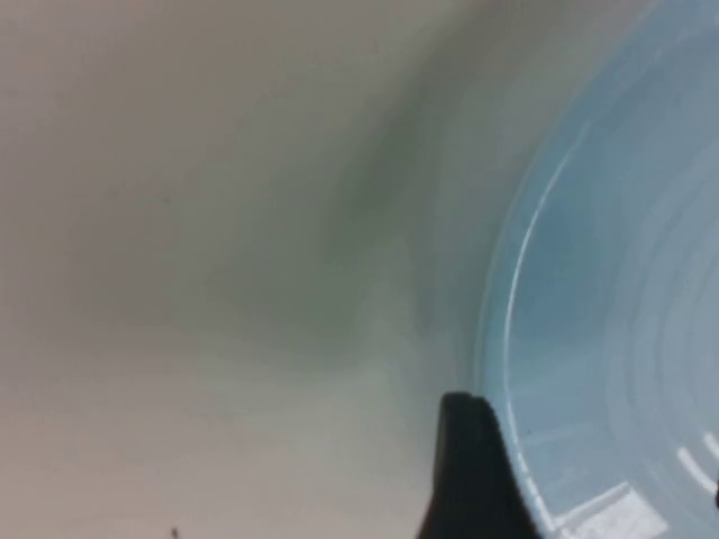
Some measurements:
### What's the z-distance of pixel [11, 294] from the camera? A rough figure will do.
Looks like 14 centimetres.

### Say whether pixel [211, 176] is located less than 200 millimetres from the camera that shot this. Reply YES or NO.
YES

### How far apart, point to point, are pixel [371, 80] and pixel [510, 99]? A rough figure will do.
They're about 3 centimetres apart.

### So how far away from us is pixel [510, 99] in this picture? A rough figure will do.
Somewhere near 15 centimetres.

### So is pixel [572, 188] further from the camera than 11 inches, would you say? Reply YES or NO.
NO

